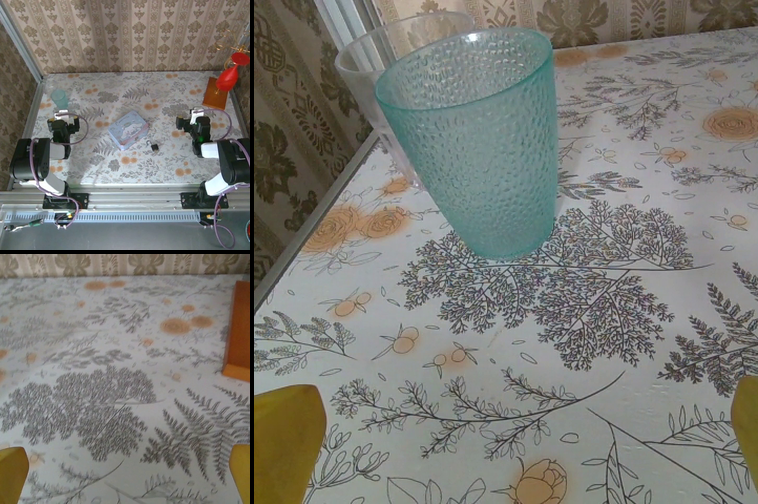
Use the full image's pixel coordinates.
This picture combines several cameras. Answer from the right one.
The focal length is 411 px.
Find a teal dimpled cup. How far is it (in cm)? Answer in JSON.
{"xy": [473, 136], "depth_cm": 15.7}
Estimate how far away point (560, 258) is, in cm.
21.9
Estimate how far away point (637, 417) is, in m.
0.16
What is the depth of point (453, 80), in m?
0.20
